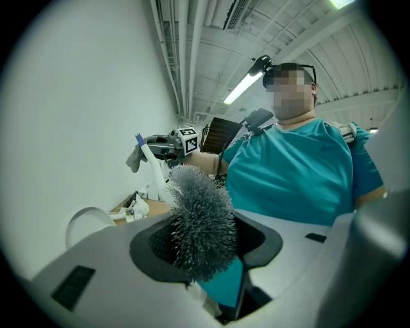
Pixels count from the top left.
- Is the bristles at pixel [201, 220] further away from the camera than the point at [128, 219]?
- no
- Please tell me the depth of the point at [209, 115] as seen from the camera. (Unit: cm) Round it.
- 330 centimetres.
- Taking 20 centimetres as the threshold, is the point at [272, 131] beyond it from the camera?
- yes
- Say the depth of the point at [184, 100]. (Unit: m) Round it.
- Roughly 2.22 metres from the viewpoint.
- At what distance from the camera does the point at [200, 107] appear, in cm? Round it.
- Depth: 294 centimetres.
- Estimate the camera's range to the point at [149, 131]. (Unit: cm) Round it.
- It's about 137 centimetres away.
